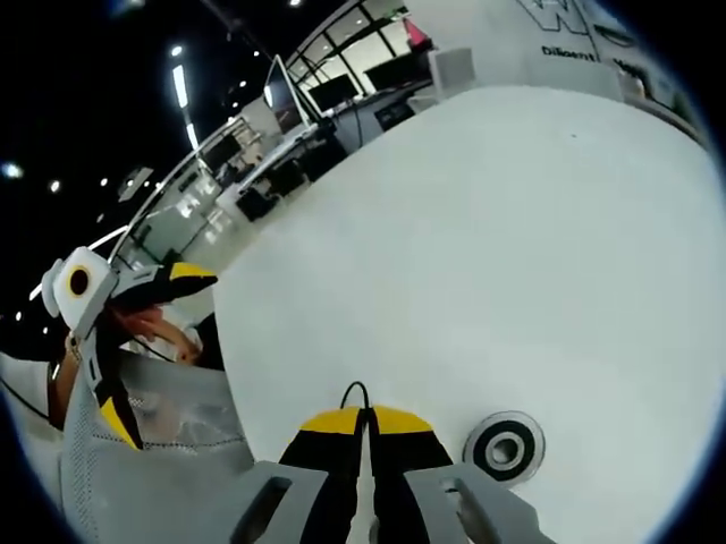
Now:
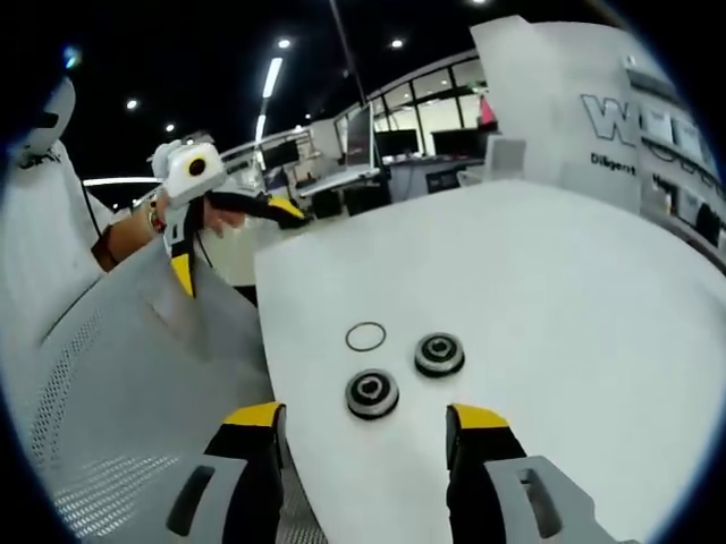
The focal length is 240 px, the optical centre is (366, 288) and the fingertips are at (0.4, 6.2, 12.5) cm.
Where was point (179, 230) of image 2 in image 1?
[95, 367]
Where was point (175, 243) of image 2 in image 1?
[96, 385]
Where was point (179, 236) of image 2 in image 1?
[97, 375]
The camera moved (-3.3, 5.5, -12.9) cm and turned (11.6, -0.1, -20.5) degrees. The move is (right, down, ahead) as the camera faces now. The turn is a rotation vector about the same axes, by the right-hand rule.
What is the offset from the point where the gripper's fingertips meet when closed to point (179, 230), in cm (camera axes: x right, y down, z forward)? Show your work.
In image 1: (95, 367)
Lens distortion: too large to triangulate
Depth by eye: about 19.8 cm
Right of the camera: about -20.3 cm
Down from the camera: about -6.4 cm
From the fingertips = (right, down, depth) - fingertips = (-20.3, -6.4, 19.8) - (0.4, 6.2, 12.5) = (-20.7, -12.6, 7.3) cm
Would the fingertips close on that exact spot? no
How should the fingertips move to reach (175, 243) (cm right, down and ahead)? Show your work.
In image 1: (96, 385)
Lens distortion: too large to triangulate
Depth by eye: about 19.0 cm
Right of the camera: about -20.0 cm
Down from the camera: about -4.8 cm
From the fingertips = (right, down, depth) - fingertips = (-20.0, -4.8, 19.0) - (0.4, 6.2, 12.5) = (-20.4, -11.0, 6.5) cm
Would the fingertips close on that exact spot? no
